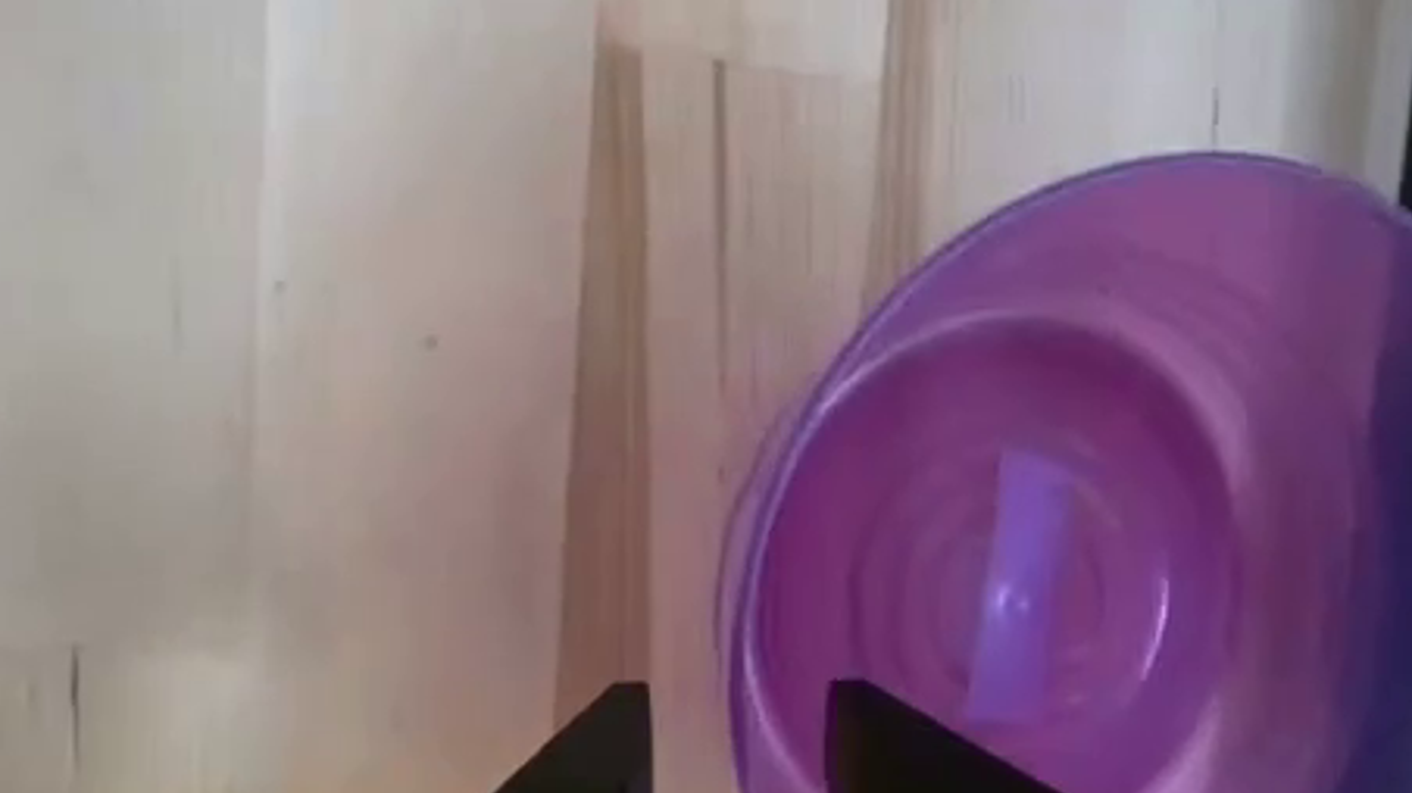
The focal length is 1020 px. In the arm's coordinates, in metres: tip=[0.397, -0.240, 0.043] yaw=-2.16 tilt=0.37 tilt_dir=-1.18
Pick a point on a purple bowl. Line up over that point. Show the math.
Purple bowl: at (1160, 510)
Where the gripper would land: (654, 650)
Gap right in the picture ≈ 0.087 m
Gap up in the picture ≈ 0.022 m
Picture right, in the arm's axes = (cos(yaw), sin(yaw)) = (cos(-2.16), sin(-2.16)) = (-0.556, -0.831)
Picture up, in the arm's axes = (-sin(yaw), cos(yaw)) = (0.831, -0.556)
Move = gap right × picture right + gap up × picture up = 0.087 × (-0.556, -0.831) + 0.022 × (0.831, -0.556) = (-0.030, -0.085) m
Target = tip + move = (0.397, -0.240) + (-0.030, -0.085) = (0.367, -0.325) m
Length of the move = √((-0.030)² + (-0.085)²) = 0.090 m
Lined up before moving (within 0.02 m)? 0.090 ≥ 0.02, so no
